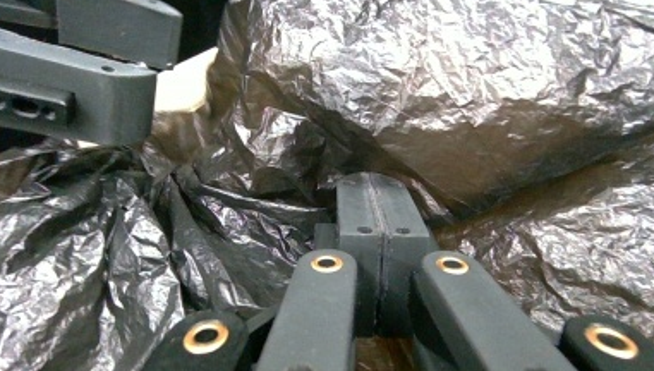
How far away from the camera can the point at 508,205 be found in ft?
0.351

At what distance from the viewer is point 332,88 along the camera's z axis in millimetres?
93

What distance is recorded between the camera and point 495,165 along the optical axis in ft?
0.307

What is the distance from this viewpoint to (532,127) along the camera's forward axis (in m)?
0.089

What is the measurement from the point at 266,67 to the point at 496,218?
77 mm

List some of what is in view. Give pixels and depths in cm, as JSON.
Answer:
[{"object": "bag", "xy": [488, 83], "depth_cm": 8.9}]

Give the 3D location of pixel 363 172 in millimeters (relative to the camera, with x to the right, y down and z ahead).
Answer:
(10, -4, 107)

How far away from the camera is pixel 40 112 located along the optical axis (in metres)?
0.100

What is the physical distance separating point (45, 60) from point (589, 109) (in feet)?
0.444

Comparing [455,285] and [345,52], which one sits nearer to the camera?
[455,285]

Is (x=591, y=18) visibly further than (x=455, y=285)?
Yes

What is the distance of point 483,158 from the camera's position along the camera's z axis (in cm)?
9.3

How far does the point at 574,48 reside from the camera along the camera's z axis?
8.9 cm

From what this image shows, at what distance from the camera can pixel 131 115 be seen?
0.359ft

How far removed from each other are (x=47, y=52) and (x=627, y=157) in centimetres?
16.3

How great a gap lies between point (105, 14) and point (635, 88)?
0.171 metres

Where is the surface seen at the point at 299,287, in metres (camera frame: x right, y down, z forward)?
(-0.004, 0.017, 0.062)
